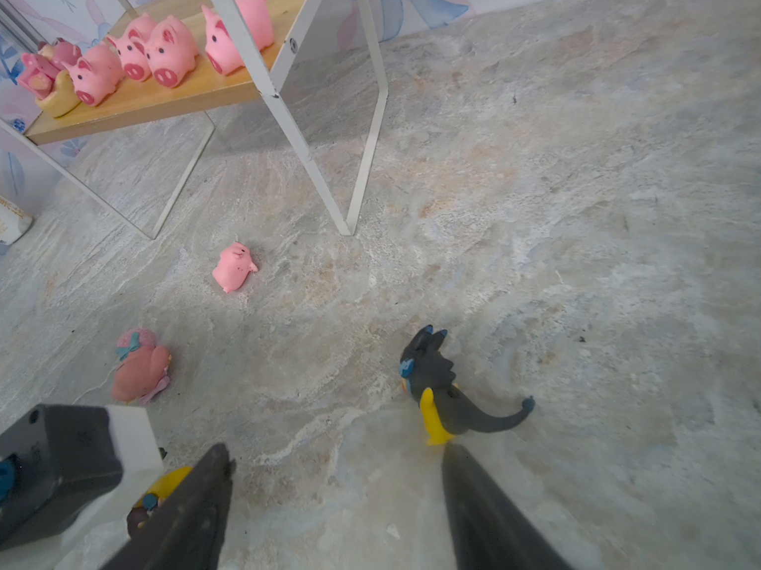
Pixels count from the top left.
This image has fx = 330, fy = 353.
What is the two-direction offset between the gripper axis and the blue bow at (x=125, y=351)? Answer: 20.9 cm left, then 11.9 cm down
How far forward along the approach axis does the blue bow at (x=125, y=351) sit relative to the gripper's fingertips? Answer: 19.2 cm
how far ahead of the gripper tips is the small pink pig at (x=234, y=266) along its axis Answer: 23.7 cm
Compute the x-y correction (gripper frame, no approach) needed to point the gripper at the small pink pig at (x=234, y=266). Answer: 10.9 cm left, then 5.6 cm down
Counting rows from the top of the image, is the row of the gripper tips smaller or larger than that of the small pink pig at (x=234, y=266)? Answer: larger
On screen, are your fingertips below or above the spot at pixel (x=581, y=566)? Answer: above
